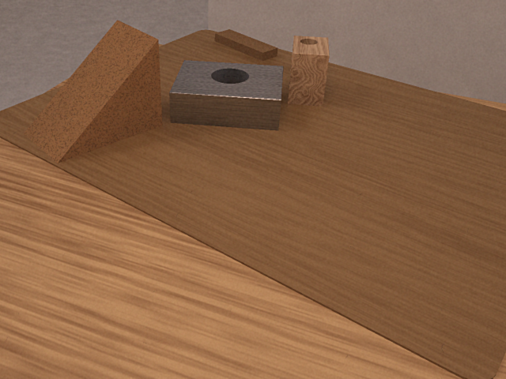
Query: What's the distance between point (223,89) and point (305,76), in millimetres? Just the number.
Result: 113
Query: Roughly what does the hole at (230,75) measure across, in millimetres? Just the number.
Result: 48
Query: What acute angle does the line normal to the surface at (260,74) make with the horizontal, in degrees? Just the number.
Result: 90
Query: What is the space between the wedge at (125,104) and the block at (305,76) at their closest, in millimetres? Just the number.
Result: 171
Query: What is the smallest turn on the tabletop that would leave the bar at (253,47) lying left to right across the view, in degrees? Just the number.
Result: 46
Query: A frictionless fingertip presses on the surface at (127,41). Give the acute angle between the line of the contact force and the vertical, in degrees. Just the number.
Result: 38
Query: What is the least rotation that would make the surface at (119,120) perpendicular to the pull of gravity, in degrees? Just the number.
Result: 90
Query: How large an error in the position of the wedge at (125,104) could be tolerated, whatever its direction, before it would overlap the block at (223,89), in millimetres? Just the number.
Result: 11
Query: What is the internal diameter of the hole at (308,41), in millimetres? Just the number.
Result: 23
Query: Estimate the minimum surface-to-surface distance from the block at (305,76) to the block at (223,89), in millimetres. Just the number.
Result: 9
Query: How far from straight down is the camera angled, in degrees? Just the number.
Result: 55
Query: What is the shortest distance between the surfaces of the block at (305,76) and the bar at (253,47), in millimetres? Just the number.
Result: 88
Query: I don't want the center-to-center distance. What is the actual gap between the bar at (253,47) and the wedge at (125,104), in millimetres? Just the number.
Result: 238
